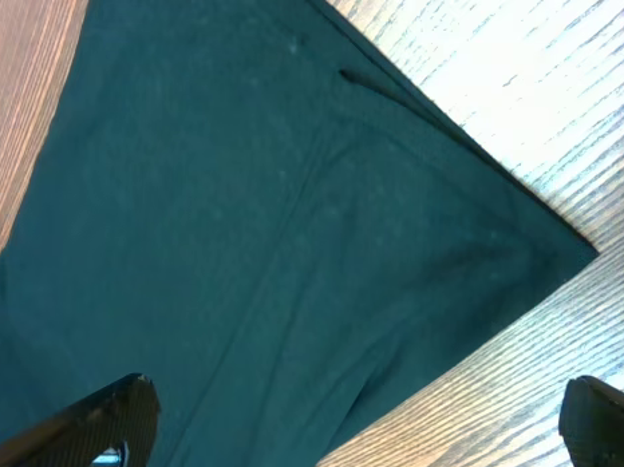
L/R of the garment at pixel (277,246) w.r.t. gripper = left
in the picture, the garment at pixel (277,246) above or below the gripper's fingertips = above
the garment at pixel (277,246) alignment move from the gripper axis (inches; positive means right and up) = [-2.0, -1.8]
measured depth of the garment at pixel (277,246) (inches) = 10.7
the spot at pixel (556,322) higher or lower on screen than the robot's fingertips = higher
